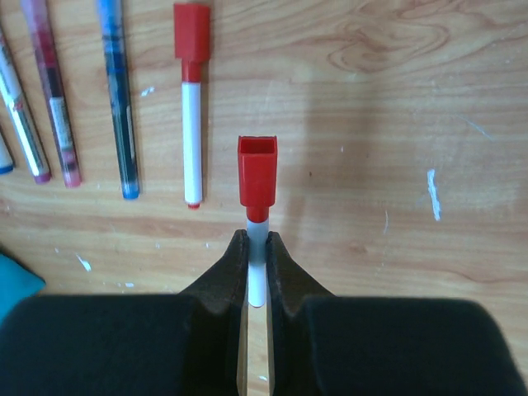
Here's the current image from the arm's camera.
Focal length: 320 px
Please determine how far apart the blue pen at <116, 63> and the red cap at <257, 152> are.
Answer: Approx. 108 mm.
How far is the blue pen at <116, 63> from me, looking through this camera?
Answer: Approx. 165 mm.
Please work out how wide the red cap at <257, 152> is.
Answer: Approx. 13 mm.
how far away is the red cap at <257, 152> from the camera in this shot
Answer: Approx. 108 mm.
